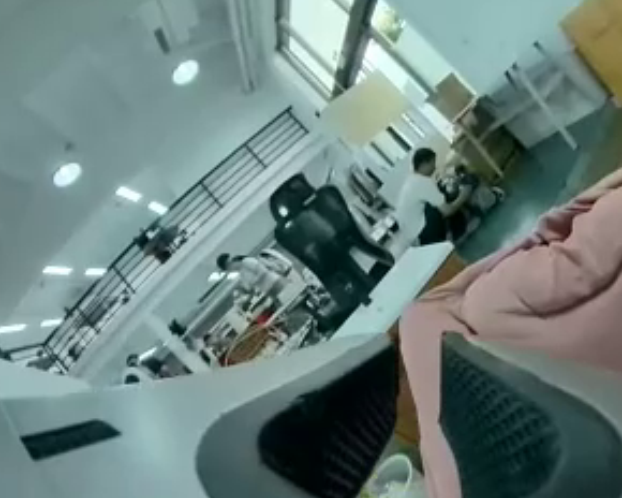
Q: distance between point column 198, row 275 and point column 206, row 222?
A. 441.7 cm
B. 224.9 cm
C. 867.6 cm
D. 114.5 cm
D.

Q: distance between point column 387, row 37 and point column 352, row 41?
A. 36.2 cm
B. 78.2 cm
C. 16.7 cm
B.

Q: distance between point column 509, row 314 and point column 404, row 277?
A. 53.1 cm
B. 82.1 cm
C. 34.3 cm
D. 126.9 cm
B.

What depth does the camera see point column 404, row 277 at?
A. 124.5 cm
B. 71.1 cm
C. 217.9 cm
A.

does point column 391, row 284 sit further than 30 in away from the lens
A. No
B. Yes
B.

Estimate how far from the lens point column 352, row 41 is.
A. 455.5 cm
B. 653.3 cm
A.

